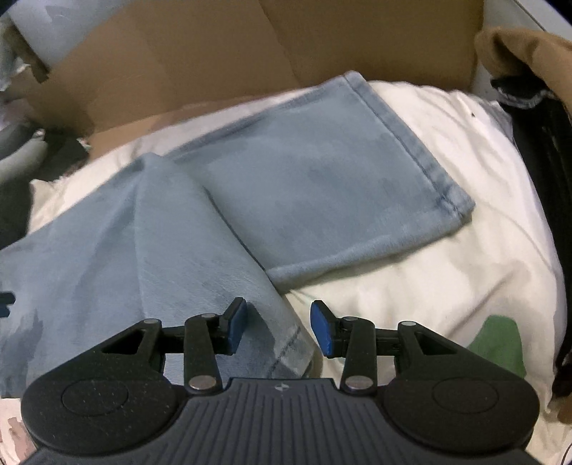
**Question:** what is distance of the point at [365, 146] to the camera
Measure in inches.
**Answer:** 8.3 in

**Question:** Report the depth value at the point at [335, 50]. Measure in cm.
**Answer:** 24.4 cm

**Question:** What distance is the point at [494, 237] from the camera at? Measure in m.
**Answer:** 0.148 m

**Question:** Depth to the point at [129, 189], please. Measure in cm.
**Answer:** 28.0 cm

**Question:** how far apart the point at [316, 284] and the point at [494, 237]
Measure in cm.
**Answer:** 13.9 cm

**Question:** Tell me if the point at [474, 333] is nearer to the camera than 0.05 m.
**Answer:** No

